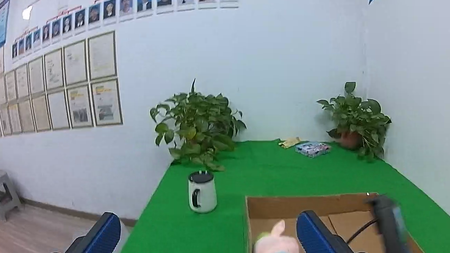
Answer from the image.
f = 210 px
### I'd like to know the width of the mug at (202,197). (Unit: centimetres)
8.8 cm

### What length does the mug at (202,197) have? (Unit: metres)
0.143 m

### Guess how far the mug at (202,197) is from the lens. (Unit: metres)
0.689 m

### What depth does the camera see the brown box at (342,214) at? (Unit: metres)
0.597 m

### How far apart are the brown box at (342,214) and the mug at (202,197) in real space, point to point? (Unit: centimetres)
49.0 cm

